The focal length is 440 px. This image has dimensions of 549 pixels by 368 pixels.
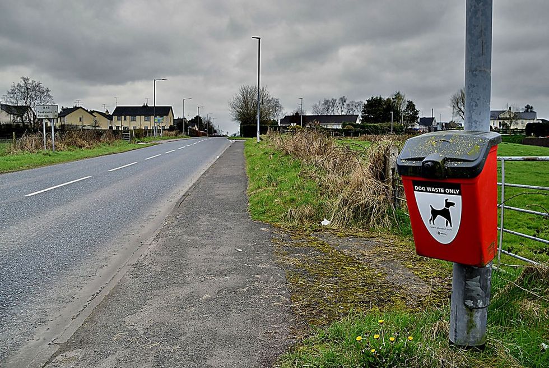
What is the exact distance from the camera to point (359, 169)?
7559 millimetres

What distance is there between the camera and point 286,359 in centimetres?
304

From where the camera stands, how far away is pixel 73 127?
37344 millimetres

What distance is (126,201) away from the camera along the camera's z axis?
33.1ft

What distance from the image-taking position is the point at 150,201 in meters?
10.3

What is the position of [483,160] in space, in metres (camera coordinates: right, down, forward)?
(1.19, -0.14, 2.51)

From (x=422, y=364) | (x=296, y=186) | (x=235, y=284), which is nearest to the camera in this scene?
(x=422, y=364)

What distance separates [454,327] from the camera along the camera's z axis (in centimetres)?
293

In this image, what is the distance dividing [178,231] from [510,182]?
13010 mm

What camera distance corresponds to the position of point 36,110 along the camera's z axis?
25.6m

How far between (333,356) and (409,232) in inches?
155

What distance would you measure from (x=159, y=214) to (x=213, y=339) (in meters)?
5.69

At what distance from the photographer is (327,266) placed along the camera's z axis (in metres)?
5.01

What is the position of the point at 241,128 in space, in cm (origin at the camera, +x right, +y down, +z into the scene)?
(-496, -843, 6675)

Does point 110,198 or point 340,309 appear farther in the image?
point 110,198

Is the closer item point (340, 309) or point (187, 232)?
point (340, 309)

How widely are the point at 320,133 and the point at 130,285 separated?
10.1 m

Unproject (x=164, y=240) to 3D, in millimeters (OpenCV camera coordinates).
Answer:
(-1595, 820, 6426)

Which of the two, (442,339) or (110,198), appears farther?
(110,198)

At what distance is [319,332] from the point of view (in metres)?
3.39

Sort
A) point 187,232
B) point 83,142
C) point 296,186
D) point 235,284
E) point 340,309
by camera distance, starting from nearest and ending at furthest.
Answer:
1. point 340,309
2. point 235,284
3. point 187,232
4. point 296,186
5. point 83,142

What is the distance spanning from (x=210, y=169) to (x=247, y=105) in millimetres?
49638

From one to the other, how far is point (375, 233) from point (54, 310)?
4.30 metres
